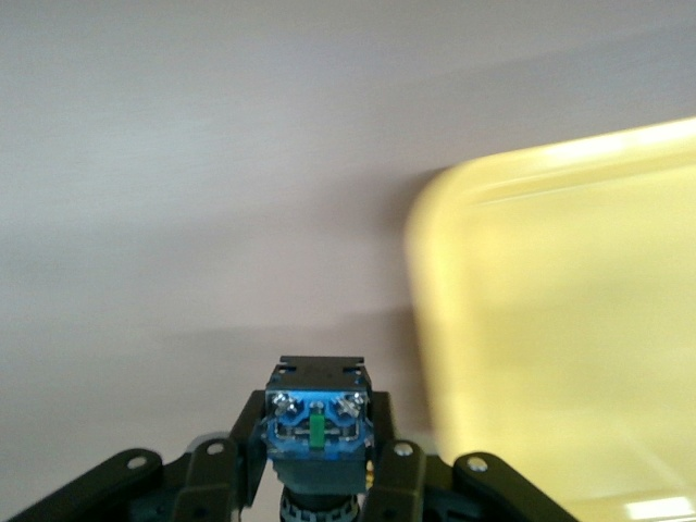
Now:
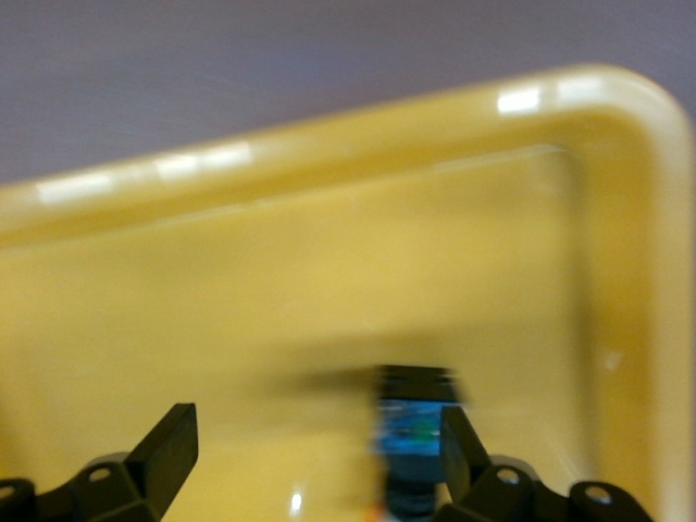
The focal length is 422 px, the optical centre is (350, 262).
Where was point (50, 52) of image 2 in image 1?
[593, 23]
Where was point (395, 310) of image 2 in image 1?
out of view
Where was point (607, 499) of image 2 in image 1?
on the gripper
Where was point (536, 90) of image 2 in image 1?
out of view
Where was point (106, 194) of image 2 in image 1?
[665, 136]
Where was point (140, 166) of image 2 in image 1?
out of view
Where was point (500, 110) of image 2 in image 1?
out of view
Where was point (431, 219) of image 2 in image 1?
out of view
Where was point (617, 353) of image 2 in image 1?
out of view
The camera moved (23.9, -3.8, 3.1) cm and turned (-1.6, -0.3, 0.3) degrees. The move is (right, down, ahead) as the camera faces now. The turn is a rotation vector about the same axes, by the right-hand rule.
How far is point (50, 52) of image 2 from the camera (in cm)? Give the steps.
Same point in image 1: (593, 23)
Lens distortion: small
Corrected for the turn = (593, 23) rotated by (1.6, 0.3, -0.3) degrees = (599, 5)
Disparity in x = 599 − 50 = 549 px
Pixels from centre = 599 − 350 = 249 px
Depth = (focal length × move right − pixels from centre × move ahead) / disparity = (422 × 23.9 − 249 × 3.1) / 549 = (10085.8 − 771.9) / 549 = 9313.9 / 549 = 17.0 cm
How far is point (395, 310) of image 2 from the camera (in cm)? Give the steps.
Same point in image 1: out of view, so can't triangulate
Depth ≈ 18.9 cm
